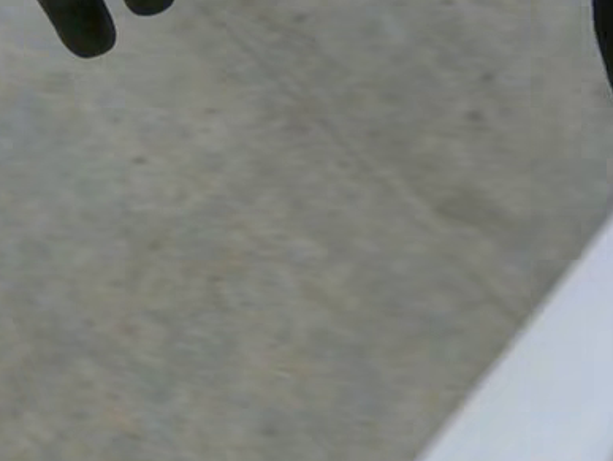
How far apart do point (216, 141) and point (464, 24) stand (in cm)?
25.2

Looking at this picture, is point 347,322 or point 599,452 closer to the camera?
point 599,452

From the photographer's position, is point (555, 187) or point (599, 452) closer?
point (599, 452)

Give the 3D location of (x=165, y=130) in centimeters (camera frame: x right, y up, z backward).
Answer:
(-11.1, 8.0, -49.4)

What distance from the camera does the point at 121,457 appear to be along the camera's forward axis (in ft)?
1.501

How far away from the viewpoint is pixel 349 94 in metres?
0.524

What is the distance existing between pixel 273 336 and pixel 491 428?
17.1 centimetres

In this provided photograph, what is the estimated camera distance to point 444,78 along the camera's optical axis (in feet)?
1.774

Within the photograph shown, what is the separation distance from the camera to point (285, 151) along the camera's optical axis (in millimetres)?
508

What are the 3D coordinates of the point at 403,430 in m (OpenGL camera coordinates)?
(0.076, -0.155, -0.492)

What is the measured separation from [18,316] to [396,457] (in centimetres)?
30.1

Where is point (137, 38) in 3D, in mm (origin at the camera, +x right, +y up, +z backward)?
(-137, 156, -500)

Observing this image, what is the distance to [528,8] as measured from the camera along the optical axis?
56.5 centimetres

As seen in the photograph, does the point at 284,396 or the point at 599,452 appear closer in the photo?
the point at 599,452

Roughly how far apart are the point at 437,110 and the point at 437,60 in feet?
0.152

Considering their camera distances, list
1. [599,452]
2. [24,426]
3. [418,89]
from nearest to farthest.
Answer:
1. [599,452]
2. [24,426]
3. [418,89]

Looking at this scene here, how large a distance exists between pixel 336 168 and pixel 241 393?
0.192m

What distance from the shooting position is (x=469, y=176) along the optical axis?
0.532 meters

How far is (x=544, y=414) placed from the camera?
38.9 centimetres

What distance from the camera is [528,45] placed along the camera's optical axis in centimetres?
56.0

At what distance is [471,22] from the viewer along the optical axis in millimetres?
553

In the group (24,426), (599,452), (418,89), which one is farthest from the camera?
(418,89)

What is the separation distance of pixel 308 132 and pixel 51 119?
20.1 centimetres
